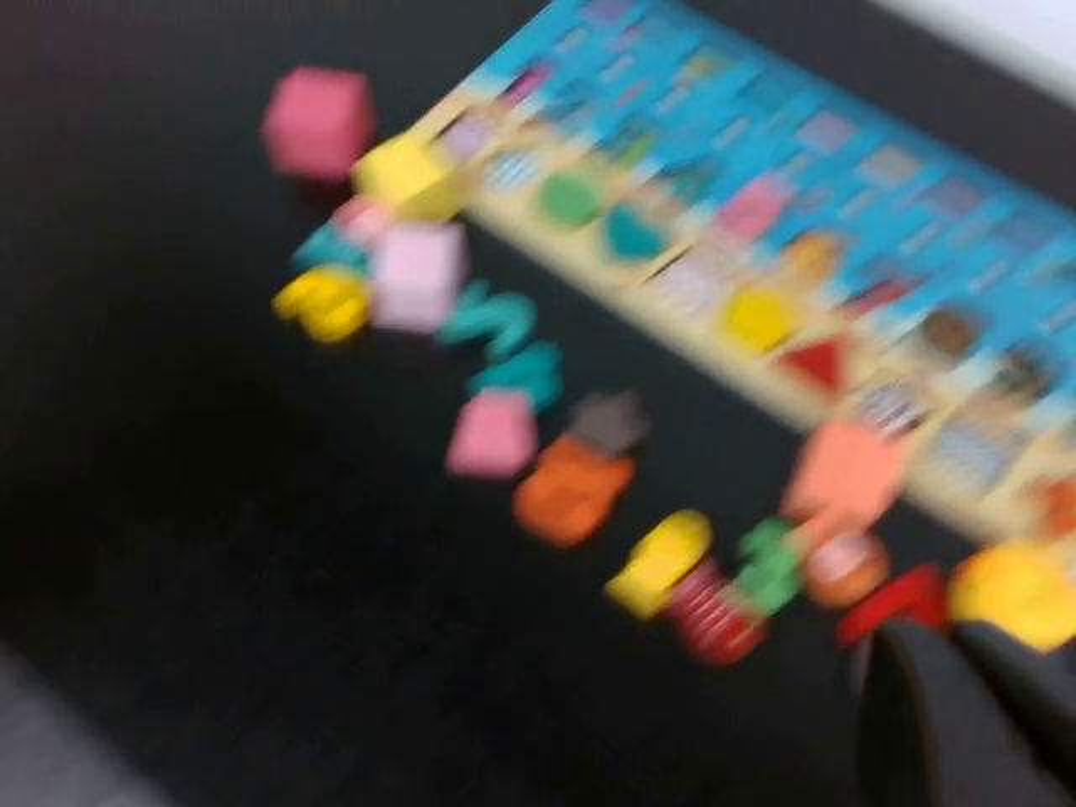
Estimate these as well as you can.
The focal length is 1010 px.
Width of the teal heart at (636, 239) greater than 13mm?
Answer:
Yes.
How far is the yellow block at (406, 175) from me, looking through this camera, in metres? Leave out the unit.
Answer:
0.476
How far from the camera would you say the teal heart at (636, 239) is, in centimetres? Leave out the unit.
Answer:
46.8
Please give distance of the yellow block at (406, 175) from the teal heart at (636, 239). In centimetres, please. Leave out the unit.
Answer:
11.2
